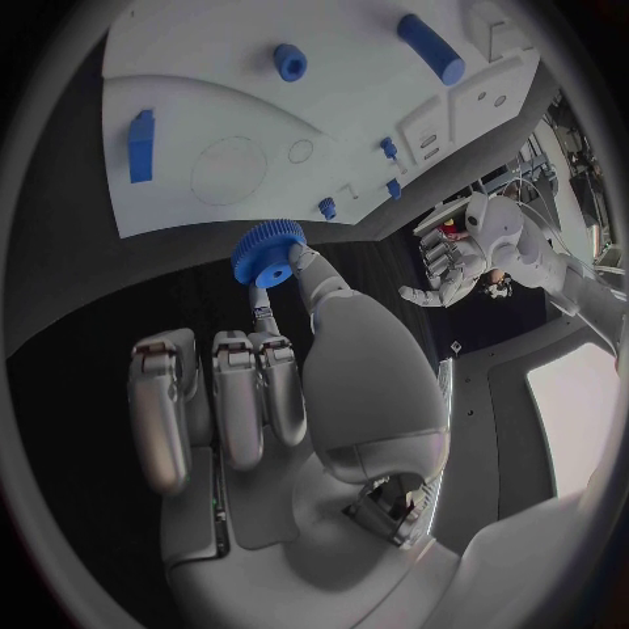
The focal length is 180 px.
The spot at pixel 233,152 lies at roughly 9.8 cm from the camera.
The spot at pixel 349,270 sits 96.4 cm from the camera.
The distance of the spot at pixel 349,270 from the spot at pixel 274,119 is about 91.4 cm.
The distance from the camera to the spot at pixel 438,241 is 25.5 cm.
